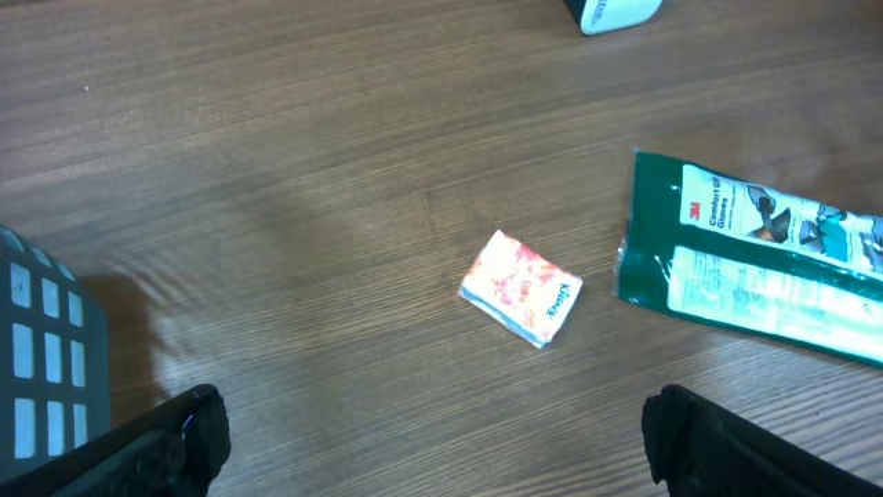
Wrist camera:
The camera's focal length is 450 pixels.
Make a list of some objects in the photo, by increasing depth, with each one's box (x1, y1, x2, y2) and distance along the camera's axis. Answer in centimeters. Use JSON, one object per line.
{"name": "gray plastic basket", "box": [0, 225, 110, 482], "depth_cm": 24.3}
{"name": "green glove package", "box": [615, 152, 883, 363], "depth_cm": 35.8}

